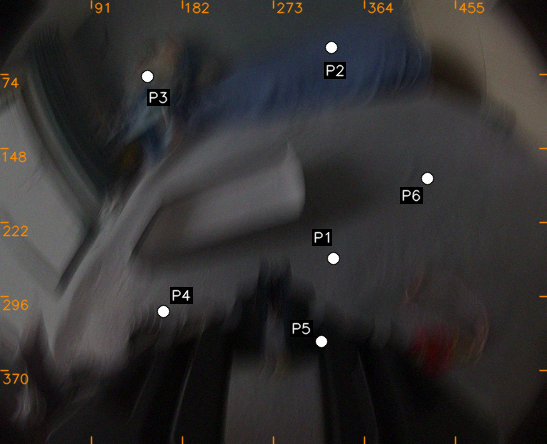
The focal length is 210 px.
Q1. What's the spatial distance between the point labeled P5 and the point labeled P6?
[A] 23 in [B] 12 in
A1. [B]

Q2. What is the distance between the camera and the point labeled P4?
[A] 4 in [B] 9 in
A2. [B]

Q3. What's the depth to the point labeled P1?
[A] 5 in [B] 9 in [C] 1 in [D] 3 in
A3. [B]

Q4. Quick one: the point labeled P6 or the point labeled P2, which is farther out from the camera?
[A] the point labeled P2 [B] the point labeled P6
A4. [A]

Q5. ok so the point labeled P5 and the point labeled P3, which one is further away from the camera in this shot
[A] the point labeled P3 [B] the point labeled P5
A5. [A]

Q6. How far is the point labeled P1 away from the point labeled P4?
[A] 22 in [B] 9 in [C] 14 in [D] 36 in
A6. [B]

